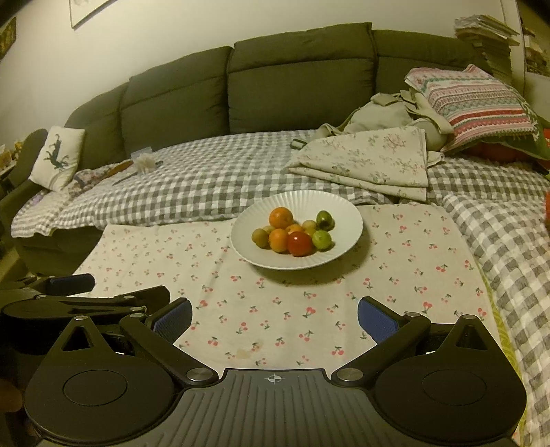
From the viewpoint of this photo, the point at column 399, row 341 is 7 centimeters away.
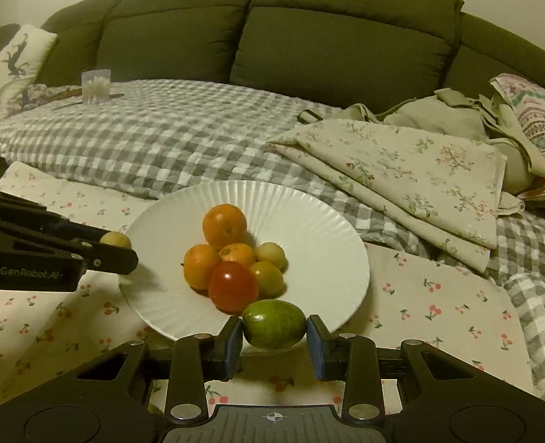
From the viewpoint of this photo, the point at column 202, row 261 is 23 centimeters away.
